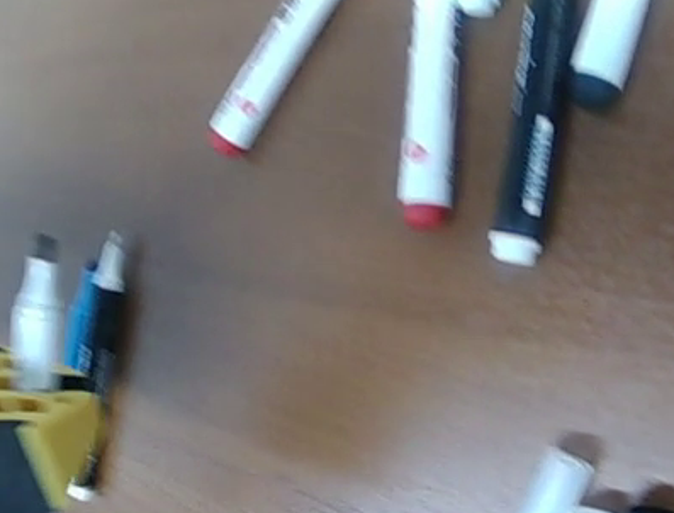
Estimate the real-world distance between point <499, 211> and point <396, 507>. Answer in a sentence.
They're about 10.9 centimeters apart.
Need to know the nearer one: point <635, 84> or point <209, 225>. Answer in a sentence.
Point <635, 84> is nearer.
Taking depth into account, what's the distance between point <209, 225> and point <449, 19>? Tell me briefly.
14.1 centimeters
